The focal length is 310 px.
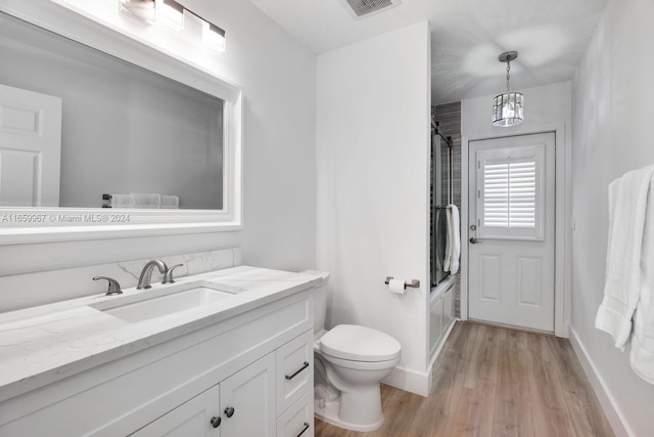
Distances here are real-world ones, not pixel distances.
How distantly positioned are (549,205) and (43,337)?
3707 mm

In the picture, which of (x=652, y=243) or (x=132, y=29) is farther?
(x=132, y=29)

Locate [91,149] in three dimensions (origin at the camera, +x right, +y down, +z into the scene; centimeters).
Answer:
(-90, -26, 119)

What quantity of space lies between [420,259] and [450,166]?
167 centimetres

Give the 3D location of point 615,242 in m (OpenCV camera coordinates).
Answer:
(1.19, 0.10, 1.29)

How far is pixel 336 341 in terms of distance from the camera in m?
1.81

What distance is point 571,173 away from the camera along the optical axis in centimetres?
291

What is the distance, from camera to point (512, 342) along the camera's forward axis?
2871 millimetres

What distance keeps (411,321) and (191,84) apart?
193 centimetres

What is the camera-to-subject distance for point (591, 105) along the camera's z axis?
7.27 ft

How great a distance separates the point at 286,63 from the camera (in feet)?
7.16

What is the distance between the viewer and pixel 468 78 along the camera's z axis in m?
2.88

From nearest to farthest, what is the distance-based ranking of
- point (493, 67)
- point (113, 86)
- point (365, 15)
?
point (113, 86), point (365, 15), point (493, 67)

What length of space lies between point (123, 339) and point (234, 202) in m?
1.08

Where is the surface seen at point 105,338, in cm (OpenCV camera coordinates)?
(-54, 29, 76)

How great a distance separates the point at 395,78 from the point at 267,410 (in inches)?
81.6

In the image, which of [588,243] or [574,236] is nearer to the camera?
[588,243]

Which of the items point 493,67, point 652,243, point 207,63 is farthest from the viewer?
point 493,67

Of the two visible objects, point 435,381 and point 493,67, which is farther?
point 493,67

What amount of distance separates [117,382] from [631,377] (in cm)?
210

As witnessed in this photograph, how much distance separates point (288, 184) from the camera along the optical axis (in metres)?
2.20

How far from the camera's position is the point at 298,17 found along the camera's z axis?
2023 mm

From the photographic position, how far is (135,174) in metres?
1.33
